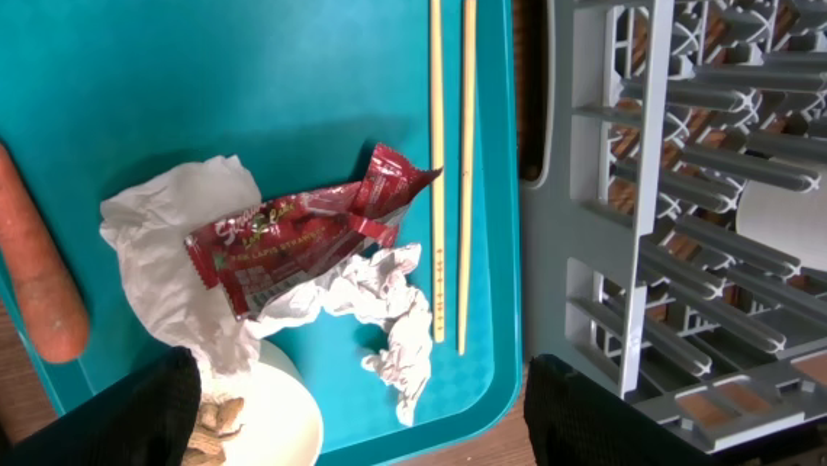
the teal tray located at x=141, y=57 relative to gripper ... left by 11 cm, up by 3 cm and forward by 18 cm
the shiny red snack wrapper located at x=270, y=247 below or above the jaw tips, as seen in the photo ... above
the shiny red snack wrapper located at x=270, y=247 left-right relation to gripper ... left
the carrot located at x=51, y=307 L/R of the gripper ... left
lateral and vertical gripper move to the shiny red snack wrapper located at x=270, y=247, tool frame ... left by 5 cm and down by 6 cm
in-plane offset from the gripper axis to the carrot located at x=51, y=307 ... left by 16 cm and down by 8 cm
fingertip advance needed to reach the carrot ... 13 cm
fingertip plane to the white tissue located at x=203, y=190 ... 16 cm
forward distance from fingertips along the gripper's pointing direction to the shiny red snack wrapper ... 15 cm
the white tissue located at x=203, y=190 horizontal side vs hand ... left
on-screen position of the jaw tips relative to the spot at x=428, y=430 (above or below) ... above
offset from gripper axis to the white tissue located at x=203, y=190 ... left by 9 cm and down by 3 cm
